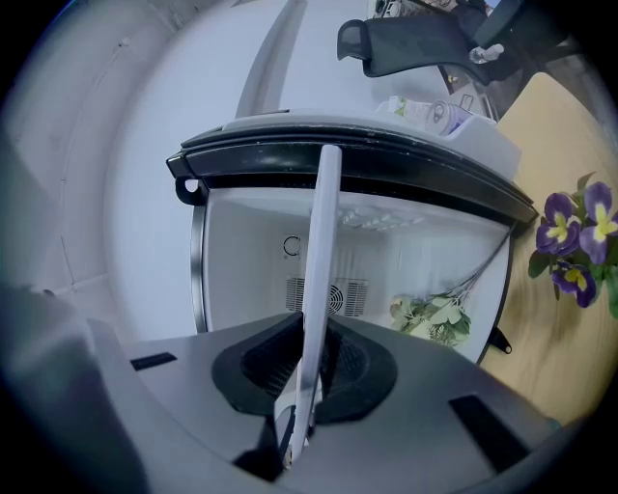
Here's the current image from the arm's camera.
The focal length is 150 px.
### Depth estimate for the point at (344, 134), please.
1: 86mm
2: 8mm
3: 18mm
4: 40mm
1: 86mm

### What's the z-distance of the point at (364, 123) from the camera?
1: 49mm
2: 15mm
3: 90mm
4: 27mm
3: 90mm

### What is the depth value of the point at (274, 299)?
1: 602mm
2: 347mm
2: 347mm

